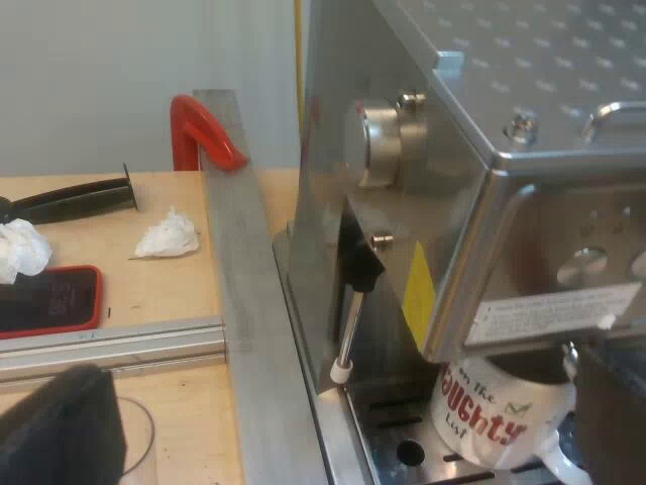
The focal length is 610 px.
How big is the depth gap between the point at <306, 138> and the point at <505, 59>? -> 0.177 m
Tell which is farther away: the point at <365, 265> or the point at <591, 368>. -> the point at <365, 265>
Tell me how far into the scene the point at <210, 340> sits, measured from the camera. -> 0.484 m
